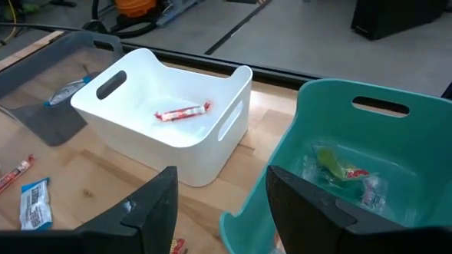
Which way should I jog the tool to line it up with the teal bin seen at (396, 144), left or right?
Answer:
right
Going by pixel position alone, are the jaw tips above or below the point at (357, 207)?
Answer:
above
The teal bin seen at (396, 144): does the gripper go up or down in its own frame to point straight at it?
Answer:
down
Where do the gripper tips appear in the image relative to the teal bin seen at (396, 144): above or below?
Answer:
below
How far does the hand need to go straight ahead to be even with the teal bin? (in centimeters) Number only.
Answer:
13.3
